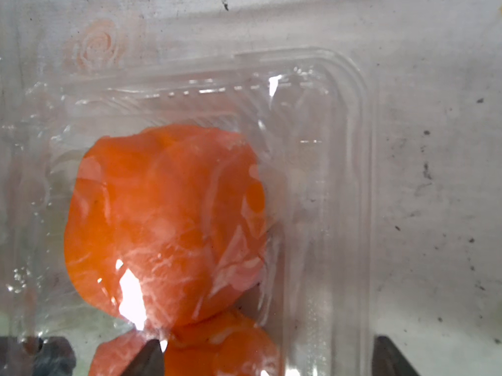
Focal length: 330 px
Which way the orange fruit located at 167,205 moves to reach the container located at 319,313, left or right in the image: right.
In this shot, the vertical image direction of the container located at 319,313 with respect to the orange fruit located at 167,205 is down.
